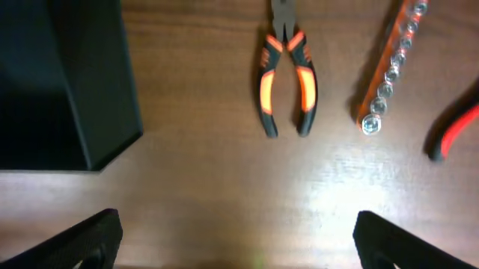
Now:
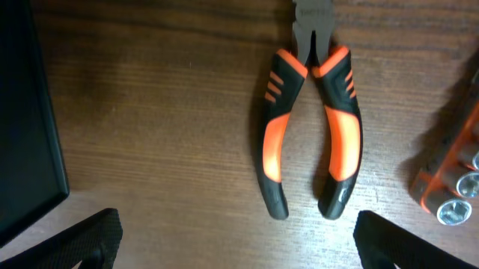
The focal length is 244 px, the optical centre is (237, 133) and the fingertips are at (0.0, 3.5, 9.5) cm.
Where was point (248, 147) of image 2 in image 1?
[252, 95]
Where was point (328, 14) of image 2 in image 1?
[292, 13]
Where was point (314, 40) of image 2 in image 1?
[285, 28]
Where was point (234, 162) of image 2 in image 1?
[244, 106]
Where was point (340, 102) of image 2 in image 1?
[302, 64]
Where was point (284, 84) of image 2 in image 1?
[270, 55]
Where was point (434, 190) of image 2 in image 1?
[362, 113]
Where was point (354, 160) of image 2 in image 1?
[313, 97]
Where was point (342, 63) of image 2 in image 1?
[302, 41]
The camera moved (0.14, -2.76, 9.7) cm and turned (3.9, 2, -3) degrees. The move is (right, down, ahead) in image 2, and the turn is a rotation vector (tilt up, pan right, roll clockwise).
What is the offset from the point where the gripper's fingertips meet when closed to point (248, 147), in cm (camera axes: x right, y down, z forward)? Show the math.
Match in image 1: (252, 95)
Lens distortion: small
Corrected for the turn = (252, 95) rotated by (-3.9, -2, 3) degrees = (245, 113)
Disparity in y = 113 − 147 = -34 px
Pixels from centre = 113 − 133 = -20 px
Depth = (focal length × move down − pixels from centre × move ahead) ÷ disparity = (244 × (-2.76) − (-20) × 9.7) ÷ (-34) = (-673.44 − (-194)) ÷ (-34) = -479.44 ÷ (-34) = 14.1 cm
Right of the camera = (x − centre x) × depth ÷ focal length = (248 − 237) × 14.1 ÷ 244 = 0.6 cm
Down from the camera = (y − centre y) × depth ÷ focal length = (147 − 133) × 14.1 ÷ 244 = 0.8 cm
Offset = (right, down, depth) − fingertips = (0.6, 0.8, 14.1) − (0.0, 3.5, 9.5) = (0.6, -2.7, 4.6) cm
Between the fingers? no
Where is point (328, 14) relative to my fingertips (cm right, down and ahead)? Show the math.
Match in image 1: (292, 13)
Lens distortion: small
Corrected for the turn = (292, 13) rotated by (-3.9, -2, 3) degrees = (287, 36)
Disparity in x = 287 − 328 = -41 px
Pixels from centre = 287 − 237 = 50 px
Depth = (focal length × move right − pixels from centre × move ahead) ÷ disparity = (244 × 0.14 − 50 × 9.7) ÷ (-41) = (34.16 − 485) ÷ (-41) = -450.84 ÷ (-41) = 11.0 cm
Right of the camera = (x − centre x) × depth ÷ focal length = (328 − 237) × 11.0 ÷ 244 = 4.1 cm
Down from the camera = (y − centre y) × depth ÷ focal length = (14 − 133) × 11.0 ÷ 244 = -5.4 cm
Offset = (right, down, depth) − fingertips = (4.1, -5.4, 11.0) − (0.0, 3.5, 9.5) = (4.1, -8.9, 1.5) cm
Between the fingers? no
